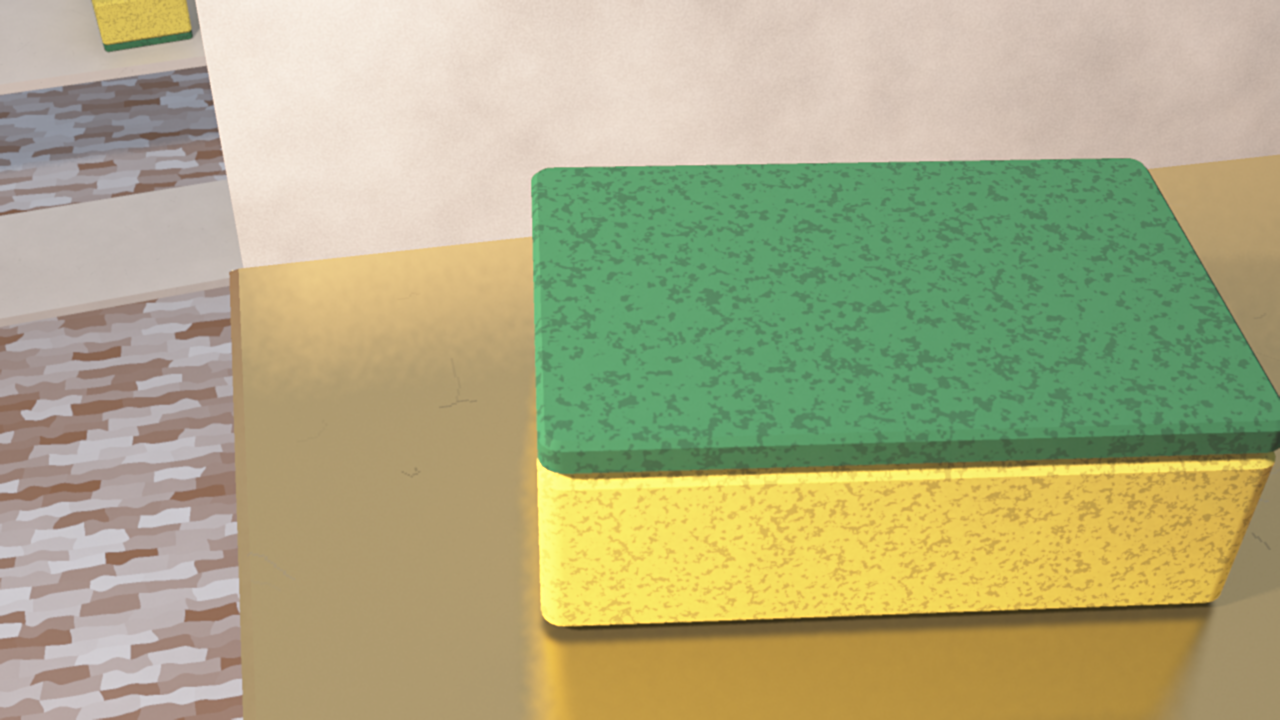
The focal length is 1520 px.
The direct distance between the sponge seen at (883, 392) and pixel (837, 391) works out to 6 millimeters.
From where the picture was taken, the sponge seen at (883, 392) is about 205 millimeters away.
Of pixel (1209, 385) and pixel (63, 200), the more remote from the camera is pixel (63, 200).
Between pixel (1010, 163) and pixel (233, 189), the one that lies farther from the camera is pixel (233, 189).
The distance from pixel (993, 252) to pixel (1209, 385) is 38 millimeters.
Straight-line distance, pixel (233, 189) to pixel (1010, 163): 285 millimeters.
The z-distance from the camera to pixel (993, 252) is 230 millimeters.
